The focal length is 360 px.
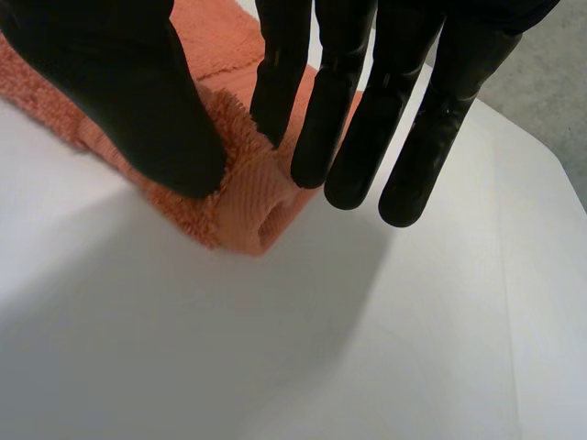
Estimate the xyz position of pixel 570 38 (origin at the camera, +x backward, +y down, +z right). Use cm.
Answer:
(-48.6, -24.1, 37.9)

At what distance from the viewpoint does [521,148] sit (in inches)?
18.30

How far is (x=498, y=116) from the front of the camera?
20.75 inches

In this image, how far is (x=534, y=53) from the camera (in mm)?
508

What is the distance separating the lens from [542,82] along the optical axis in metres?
0.52

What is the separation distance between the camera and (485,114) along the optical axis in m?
0.51

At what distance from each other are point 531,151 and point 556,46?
16.1 centimetres

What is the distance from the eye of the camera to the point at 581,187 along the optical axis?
0.56 metres

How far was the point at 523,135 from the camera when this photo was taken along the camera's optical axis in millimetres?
501

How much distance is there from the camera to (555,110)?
0.53 m

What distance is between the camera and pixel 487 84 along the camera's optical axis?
548mm

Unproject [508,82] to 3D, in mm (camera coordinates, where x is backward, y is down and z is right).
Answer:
(-536, -201, 327)

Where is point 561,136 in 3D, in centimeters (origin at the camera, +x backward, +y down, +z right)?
(-54.1, -12.2, 41.1)
